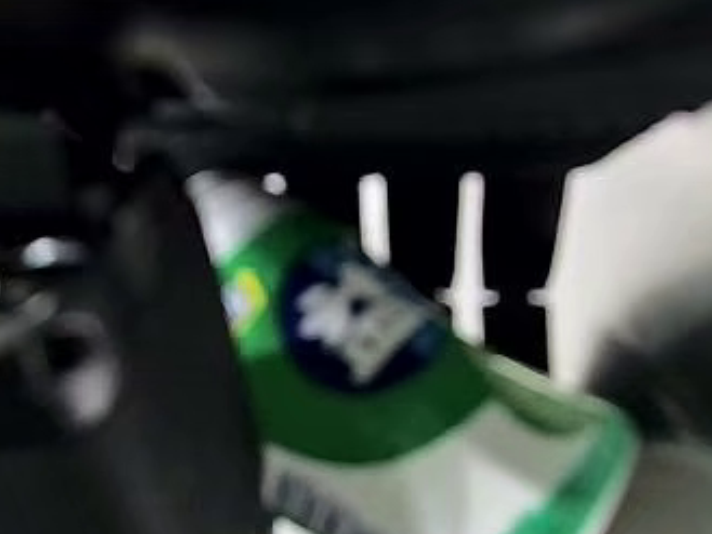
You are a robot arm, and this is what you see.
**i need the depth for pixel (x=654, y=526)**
~12.6 cm

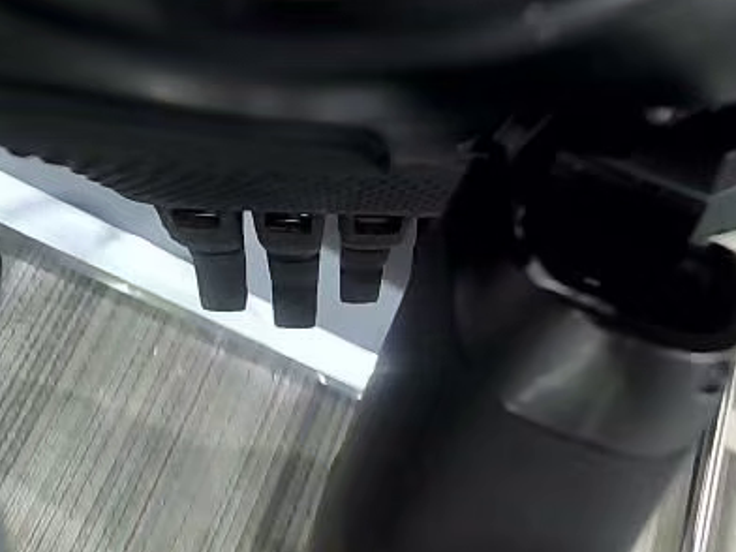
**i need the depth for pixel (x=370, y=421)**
~8.2 cm

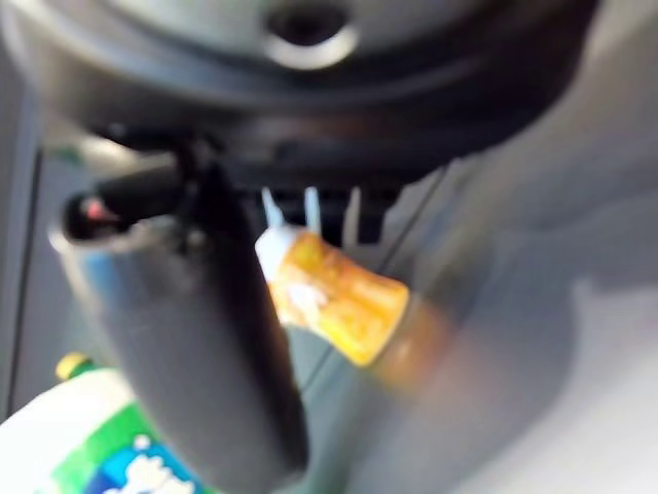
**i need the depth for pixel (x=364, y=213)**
~13.6 cm

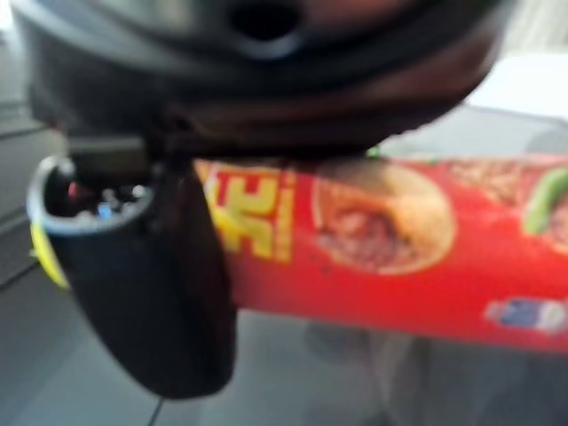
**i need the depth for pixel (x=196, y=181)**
~6.3 cm

